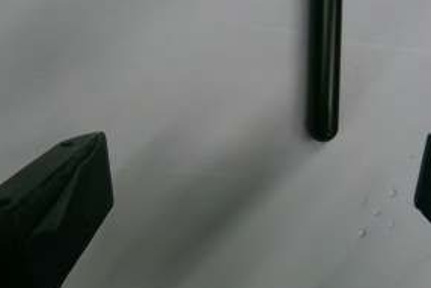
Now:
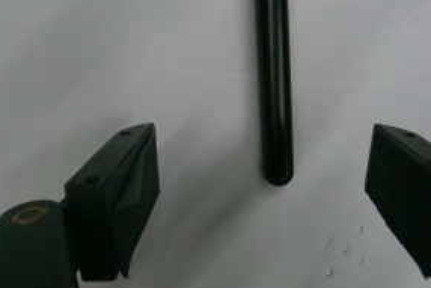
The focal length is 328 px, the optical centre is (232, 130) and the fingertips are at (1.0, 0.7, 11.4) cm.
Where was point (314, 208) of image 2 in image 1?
[352, 168]
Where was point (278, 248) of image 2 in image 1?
[315, 204]
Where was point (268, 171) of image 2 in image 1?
[312, 128]
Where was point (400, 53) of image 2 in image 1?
out of view
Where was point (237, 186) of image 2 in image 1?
[278, 140]
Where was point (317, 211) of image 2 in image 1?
[355, 171]
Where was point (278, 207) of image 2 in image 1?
[318, 162]
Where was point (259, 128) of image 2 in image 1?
[306, 87]
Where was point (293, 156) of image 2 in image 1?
[338, 116]
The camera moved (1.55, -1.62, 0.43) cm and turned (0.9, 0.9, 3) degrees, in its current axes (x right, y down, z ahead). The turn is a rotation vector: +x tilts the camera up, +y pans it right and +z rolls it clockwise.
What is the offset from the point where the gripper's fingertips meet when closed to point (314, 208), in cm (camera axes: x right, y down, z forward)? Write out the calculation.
Match in image 1: (352, 168)
Lens distortion: small
With the camera's turn undone = (352, 168) rotated by (-0.9, -0.9, -3) degrees = (348, 167)
Shift in y = 167 - 208 = -41 px
Pixels from centre = 167 - 130 = 37 px
Depth = (focal length × move down - pixels from centre × move ahead) / shift = (328 × (-1.62) - 37 × 0.43) / (-41) = (-531.36 - 15.91) / (-41) = -547.27 / (-41) = 13.3 cm
Right of the camera = (x - centre x) × depth / focal length = (314 - 232) × 13.3 / 328 = 3.3 cm
Down from the camera = (y - centre y) × depth / focal length = (208 - 130) × 13.3 / 328 = 3.2 cm
From the fingertips = (right, down, depth) - fingertips = (3.3, 3.2, 13.3) - (1.0, 0.7, 11.4) = (2.3, 2.5, 1.9) cm
Between the fingers? no
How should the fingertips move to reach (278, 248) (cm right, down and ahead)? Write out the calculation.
Match in image 1: (315, 204)
Lens distortion: small
With the camera's turn undone = (315, 204) rotated by (-0.9, -0.9, -3) degrees = (314, 205)
Shift in y = 205 - 248 = -43 px
Pixels from centre = 205 - 130 = 75 px
Depth = (focal length × move down - pixels from centre × move ahead) / shift = (328 × (-1.62) - 75 × 0.43) / (-43) = (-531.36 - 32.25) / (-43) = -563.61 / (-43) = 13.1 cm
Right of the camera = (x - centre x) × depth / focal length = (278 - 232) × 13.1 / 328 = 1.8 cm
Down from the camera = (y - centre y) × depth / focal length = (248 - 130) × 13.1 / 328 = 4.7 cm
From the fingertips = (right, down, depth) - fingertips = (1.8, 4.7, 13.1) - (1.0, 0.7, 11.4) = (0.8, 4.0, 1.7) cm
Between the fingers? no
